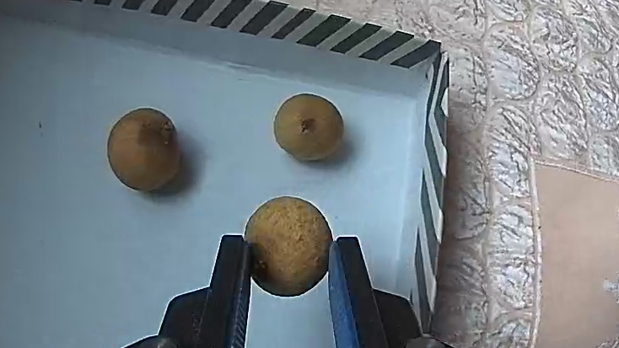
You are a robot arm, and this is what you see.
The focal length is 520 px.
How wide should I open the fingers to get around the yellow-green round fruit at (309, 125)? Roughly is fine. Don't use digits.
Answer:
One inch.
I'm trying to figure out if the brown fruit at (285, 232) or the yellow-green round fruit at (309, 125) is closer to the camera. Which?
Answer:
The brown fruit.
